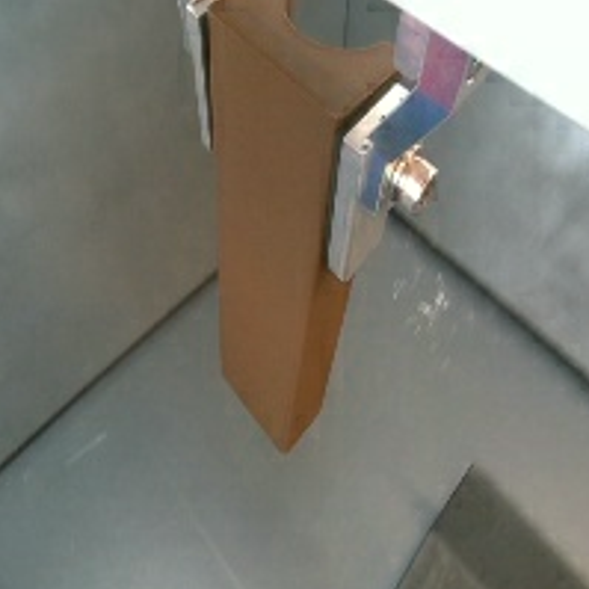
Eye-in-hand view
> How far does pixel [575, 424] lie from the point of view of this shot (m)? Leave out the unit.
0.34
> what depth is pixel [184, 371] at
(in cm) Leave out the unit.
33
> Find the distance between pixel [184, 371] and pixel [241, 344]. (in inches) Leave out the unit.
6
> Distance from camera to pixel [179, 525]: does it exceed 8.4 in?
Yes.
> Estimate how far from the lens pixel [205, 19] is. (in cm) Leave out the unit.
12
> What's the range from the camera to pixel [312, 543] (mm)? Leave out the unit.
289
